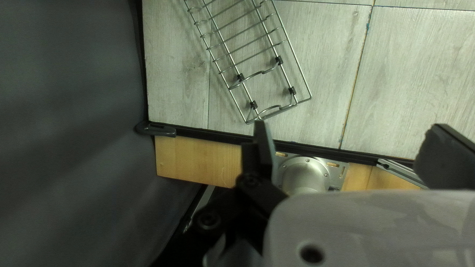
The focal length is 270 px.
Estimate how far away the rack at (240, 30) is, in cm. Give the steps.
True size ≈ 16.5 cm
Opposite edges: (214, 64), (286, 33)
Apparent size = √((286 - 214)² + (64 - 33)²) = 78 px
Depth = focal length · true size / apparent size = 270 · 16.5 / 78 = 57.1 cm
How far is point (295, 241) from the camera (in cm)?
7.0
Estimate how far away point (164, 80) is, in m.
0.633
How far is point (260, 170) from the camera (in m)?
0.111
